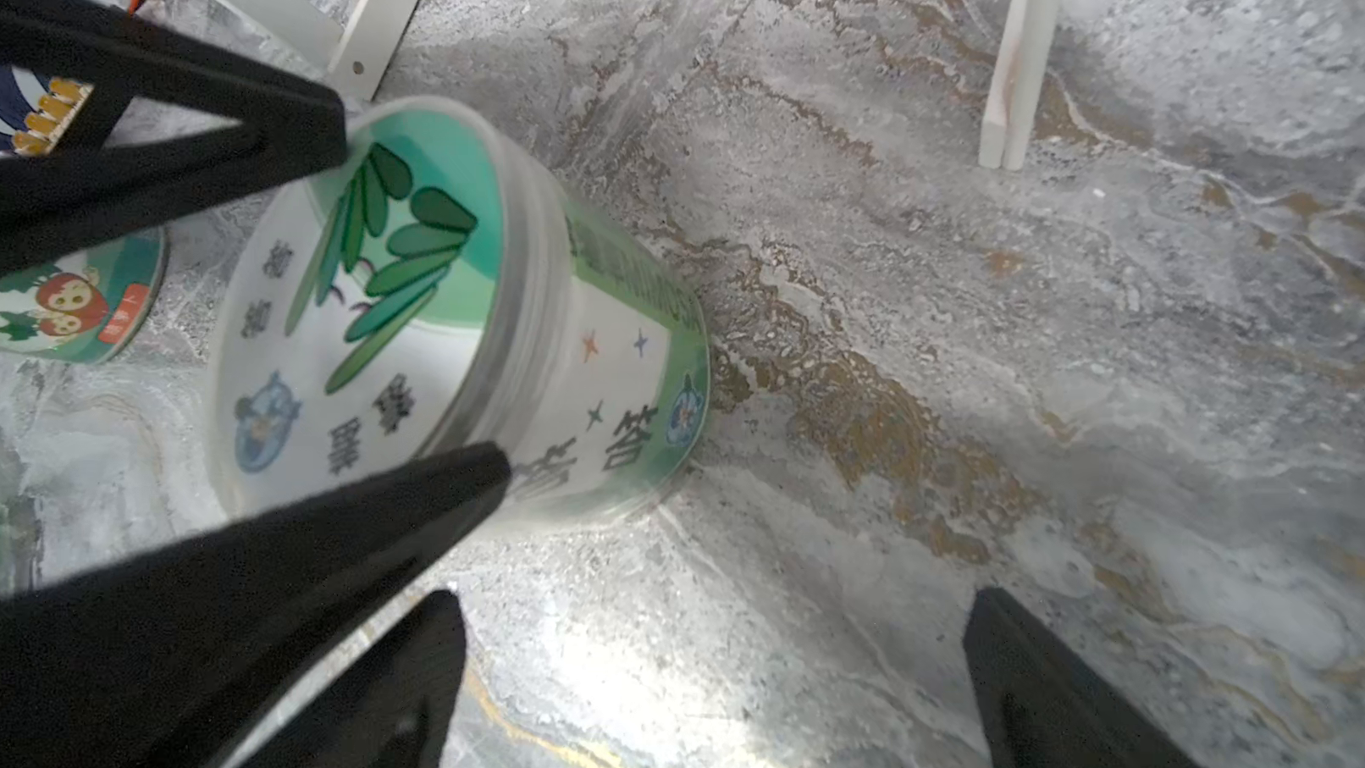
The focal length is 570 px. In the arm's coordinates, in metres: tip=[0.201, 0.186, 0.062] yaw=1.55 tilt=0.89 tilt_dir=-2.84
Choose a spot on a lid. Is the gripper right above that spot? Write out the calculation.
Lid: pixel (354, 313)
Where the gripper would land: (806, 593)
Offset right in the picture: about -0.061 m
Offset up in the picture: about 0.048 m
Picture right, in the arm's axes = (cos(yaw), sin(yaw)) = (cos(1.55), sin(1.55)) = (0.021, 1.000)
Picture up, in the arm's axes = (-sin(yaw), cos(yaw)) = (-1.000, 0.021)
Move = offset right * picture right + offset up * picture up = -0.061 * (0.021, 1.000) + 0.048 * (-1.000, 0.021) = (-0.049, -0.060) m
Goal = tip + move = (0.201, 0.186) + (-0.049, -0.060) = (0.152, 0.126) m
Length of the move = sqrt((-0.049)^2 + (-0.060)^2) = 0.077 m
Lined up (within 0.02 m)? 0.077 >= 0.02, so no
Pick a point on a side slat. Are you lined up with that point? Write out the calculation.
Side slat: pixel (292, 20)
Where the gripper would land: (806, 593)
Offset right in the picture: about -0.212 m
Offset up in the picture: about 0.211 m
Picture right, in the arm's axes = (cos(yaw), sin(yaw)) = (cos(1.55), sin(1.55)) = (0.021, 1.000)
Picture up, in the arm's axes = (-sin(yaw), cos(yaw)) = (-1.000, 0.021)
Move = offset right * picture right + offset up * picture up = -0.212 * (0.021, 1.000) + 0.211 * (-1.000, 0.021) = (-0.215, -0.208) m
Goal = tip + move = (0.201, 0.186) + (-0.215, -0.208) = (-0.014, -0.022) m
Length of the move = sqrt((-0.215)^2 + (-0.208)^2) = 0.299 m
Lined up (within 0.02 m)? 0.299 >= 0.02, so no
